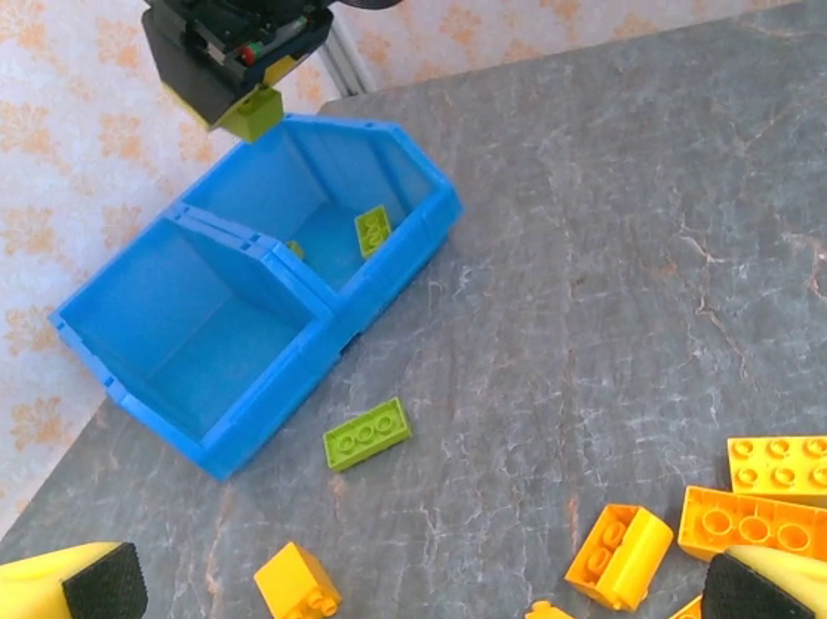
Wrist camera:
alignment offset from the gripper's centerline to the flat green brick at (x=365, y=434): left by 4.3 centimeters and down by 16.6 centimeters
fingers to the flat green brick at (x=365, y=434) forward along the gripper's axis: 29.0 centimeters
